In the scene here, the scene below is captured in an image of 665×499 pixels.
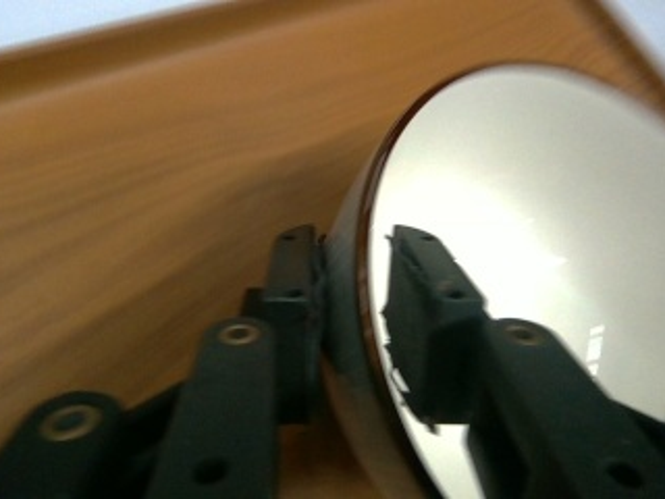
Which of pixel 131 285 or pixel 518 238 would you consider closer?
pixel 131 285

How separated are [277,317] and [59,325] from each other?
0.068 m

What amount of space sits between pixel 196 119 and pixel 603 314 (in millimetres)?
152

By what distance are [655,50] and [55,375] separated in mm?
340

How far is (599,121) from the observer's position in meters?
0.123

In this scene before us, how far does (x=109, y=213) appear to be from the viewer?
4.81 inches

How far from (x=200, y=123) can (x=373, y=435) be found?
10.9 centimetres

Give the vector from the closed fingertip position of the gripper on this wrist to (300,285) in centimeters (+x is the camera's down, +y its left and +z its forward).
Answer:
(-0.1, 1.0, -3.3)

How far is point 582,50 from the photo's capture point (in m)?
0.240

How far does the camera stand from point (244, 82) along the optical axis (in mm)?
154

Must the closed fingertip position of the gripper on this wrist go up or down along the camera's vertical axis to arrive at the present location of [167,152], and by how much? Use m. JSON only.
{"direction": "up", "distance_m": 0.037}

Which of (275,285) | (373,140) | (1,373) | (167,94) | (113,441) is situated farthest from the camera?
(373,140)

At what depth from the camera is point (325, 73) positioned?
16.9 cm

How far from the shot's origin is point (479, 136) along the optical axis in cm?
12.3

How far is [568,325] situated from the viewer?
0.164 m

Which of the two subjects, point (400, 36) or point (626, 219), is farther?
point (400, 36)

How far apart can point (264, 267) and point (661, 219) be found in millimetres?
118

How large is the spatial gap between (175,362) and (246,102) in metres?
0.087

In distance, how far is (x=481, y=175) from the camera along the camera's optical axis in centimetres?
13.9

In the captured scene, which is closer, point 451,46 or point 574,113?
point 574,113

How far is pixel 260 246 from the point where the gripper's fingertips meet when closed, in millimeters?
35

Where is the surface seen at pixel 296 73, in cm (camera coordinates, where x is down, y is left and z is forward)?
(-6.4, 1.3, 16.3)

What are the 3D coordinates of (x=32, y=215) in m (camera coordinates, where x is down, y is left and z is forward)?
(-0.009, 0.079, 0.114)

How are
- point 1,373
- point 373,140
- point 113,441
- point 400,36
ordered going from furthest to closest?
point 400,36, point 373,140, point 1,373, point 113,441

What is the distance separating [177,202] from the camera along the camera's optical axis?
0.131m

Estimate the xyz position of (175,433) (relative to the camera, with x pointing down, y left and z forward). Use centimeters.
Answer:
(2.1, 1.8, 5.1)

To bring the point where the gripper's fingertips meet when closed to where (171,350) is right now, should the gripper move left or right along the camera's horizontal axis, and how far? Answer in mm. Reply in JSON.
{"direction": "left", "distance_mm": 47}
